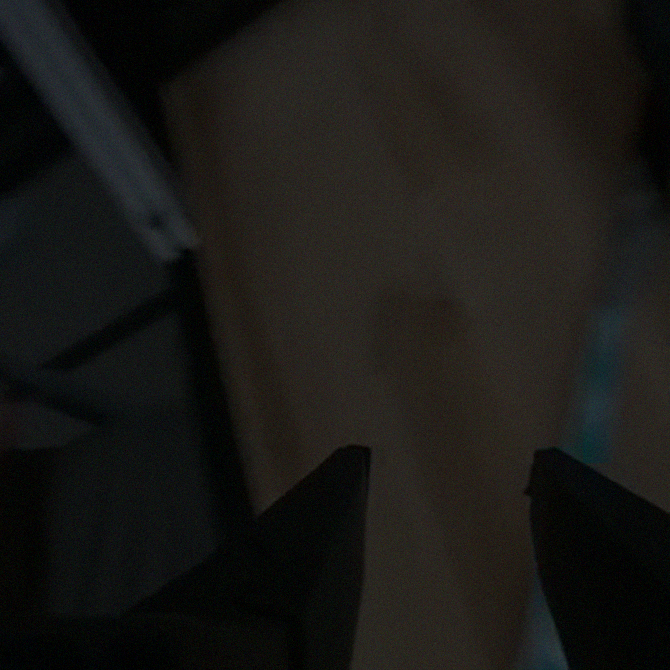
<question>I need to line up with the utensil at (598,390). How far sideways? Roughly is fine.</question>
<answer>Probably 5 cm right.</answer>
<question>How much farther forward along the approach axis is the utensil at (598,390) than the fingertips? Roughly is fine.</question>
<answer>About 10 cm.</answer>
